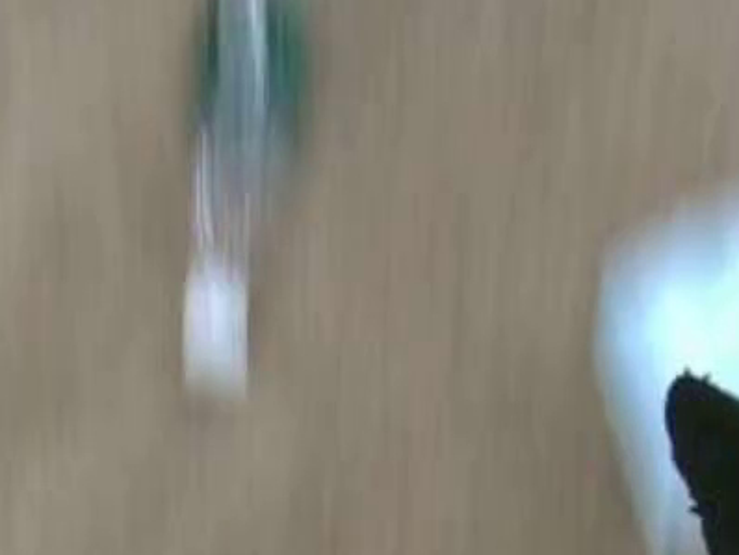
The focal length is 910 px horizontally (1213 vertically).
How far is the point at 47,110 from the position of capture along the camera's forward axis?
1.597 feet

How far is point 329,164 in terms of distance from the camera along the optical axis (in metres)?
0.426

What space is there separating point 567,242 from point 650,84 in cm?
5.9

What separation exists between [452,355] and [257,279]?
0.096m

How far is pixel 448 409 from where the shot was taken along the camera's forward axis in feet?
1.236

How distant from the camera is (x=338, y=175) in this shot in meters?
0.423

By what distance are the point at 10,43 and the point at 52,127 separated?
2.40 inches

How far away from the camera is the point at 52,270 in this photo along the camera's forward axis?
453 mm

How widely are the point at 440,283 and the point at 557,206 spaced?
0.052 metres

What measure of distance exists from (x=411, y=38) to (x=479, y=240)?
8.5 cm

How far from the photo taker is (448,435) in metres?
0.373

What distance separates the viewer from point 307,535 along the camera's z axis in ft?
1.232

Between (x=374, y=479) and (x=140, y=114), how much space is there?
0.197 m

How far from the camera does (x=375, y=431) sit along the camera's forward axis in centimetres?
38.1

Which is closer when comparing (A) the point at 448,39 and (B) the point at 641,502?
(B) the point at 641,502

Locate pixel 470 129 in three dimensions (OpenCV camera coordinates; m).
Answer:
(0.042, -0.048, 0.412)

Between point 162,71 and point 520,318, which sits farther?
point 162,71

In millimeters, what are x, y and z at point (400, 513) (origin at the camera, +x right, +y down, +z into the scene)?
(12, 72, 368)

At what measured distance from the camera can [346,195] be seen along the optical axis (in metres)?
0.419

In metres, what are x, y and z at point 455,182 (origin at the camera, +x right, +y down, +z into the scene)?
(0.035, -0.030, 0.406)

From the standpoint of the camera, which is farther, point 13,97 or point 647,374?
point 13,97
